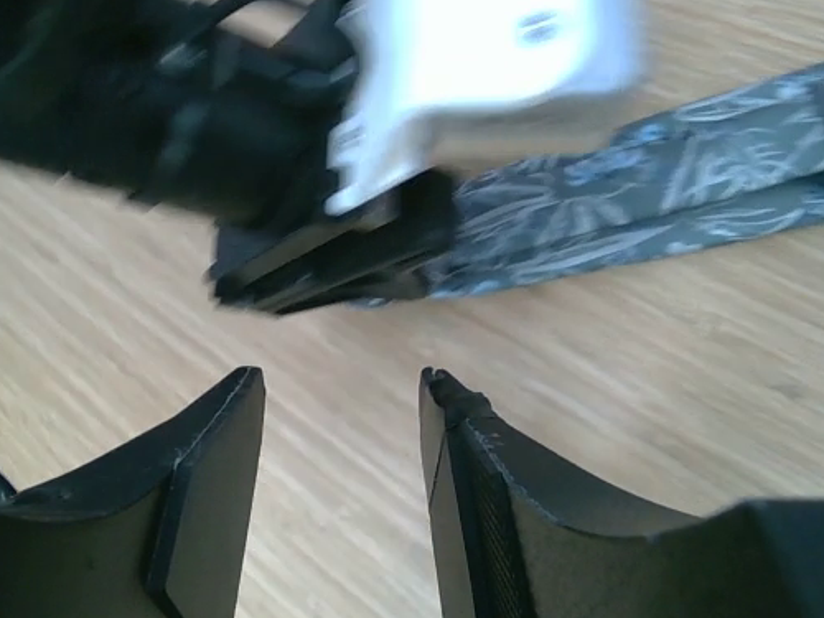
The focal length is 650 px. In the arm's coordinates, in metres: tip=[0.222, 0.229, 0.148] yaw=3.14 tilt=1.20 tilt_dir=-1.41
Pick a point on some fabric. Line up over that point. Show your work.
Fabric: pixel (772, 155)
Going straight down, the gripper lands at: (463, 440)
Gap right in the image ≈ 0.125 m
Gap up in the image ≈ 0.099 m
Image right, in the arm's axes = (cos(yaw), sin(yaw)) = (cos(3.14), sin(3.14)) = (-1.000, 0.002)
Image up, in the arm's axes = (-sin(yaw), cos(yaw)) = (-0.002, -1.000)
Move = gap right · image right + gap up · image up = 0.125 · (-1.000, 0.002) + 0.099 · (-0.002, -1.000) = (-0.125, -0.099) m
New position = tip + move = (0.222, 0.229) + (-0.125, -0.099) = (0.097, 0.130) m
Length of the move = √((-0.125)² + (-0.099)²) = 0.159 m
Already lined up (within 0.02 m)? 0.159 ≥ 0.02, so no
